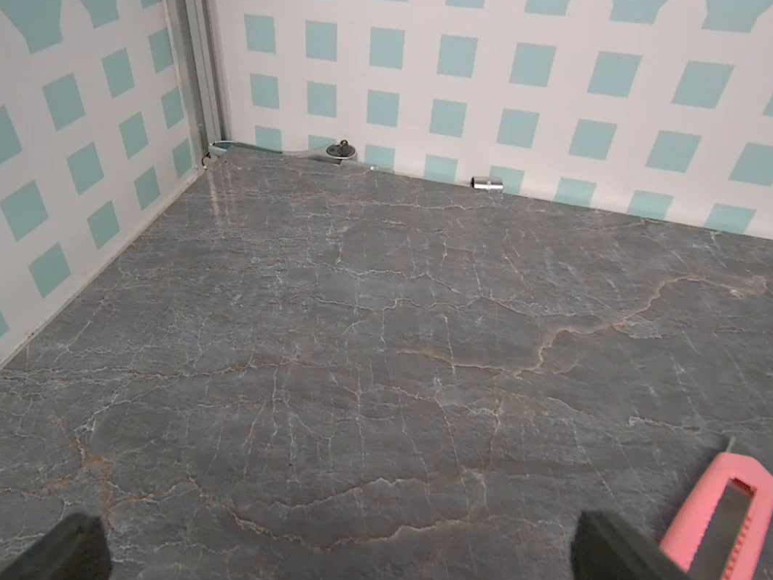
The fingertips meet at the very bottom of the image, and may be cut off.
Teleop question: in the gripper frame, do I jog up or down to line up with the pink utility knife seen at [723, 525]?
down

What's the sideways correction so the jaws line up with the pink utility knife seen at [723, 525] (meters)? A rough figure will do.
0.16 meters right

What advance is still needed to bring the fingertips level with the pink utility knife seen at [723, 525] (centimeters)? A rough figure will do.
about 7 centimeters

